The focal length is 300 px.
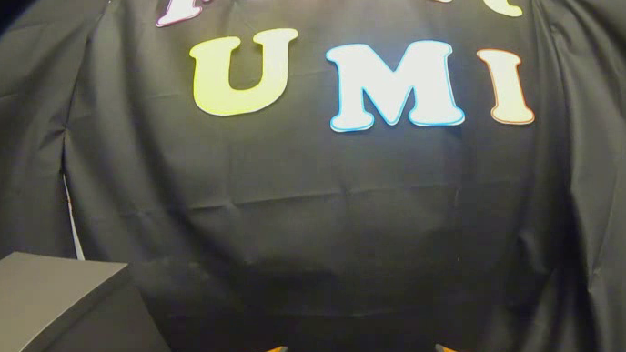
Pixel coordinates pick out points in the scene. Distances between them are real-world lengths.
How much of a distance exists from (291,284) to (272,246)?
139 millimetres

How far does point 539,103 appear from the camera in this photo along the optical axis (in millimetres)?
750

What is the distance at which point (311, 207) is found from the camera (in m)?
0.805

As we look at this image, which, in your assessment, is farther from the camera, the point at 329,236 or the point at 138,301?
the point at 329,236

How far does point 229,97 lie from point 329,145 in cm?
34.6

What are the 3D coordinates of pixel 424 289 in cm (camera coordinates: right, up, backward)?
(32.5, -37.9, -77.0)

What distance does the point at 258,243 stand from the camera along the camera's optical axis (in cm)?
81.2

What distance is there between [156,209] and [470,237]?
958 mm

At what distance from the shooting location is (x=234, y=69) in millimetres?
845

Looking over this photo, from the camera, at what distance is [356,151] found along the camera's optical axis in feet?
2.629

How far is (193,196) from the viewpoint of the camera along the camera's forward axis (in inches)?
32.57

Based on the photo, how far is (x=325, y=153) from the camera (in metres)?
0.811

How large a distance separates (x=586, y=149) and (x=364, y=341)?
0.976 m

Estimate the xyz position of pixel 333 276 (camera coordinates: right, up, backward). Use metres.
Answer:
(0.053, -0.319, -0.790)

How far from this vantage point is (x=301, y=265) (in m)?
0.797

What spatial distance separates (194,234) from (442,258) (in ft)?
2.430

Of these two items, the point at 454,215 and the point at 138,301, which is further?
the point at 454,215

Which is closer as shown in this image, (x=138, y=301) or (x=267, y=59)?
(x=138, y=301)

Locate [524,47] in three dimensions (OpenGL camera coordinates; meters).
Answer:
(0.675, 0.575, -0.757)

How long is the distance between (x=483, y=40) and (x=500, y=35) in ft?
0.303

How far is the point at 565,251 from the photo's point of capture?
0.643 metres
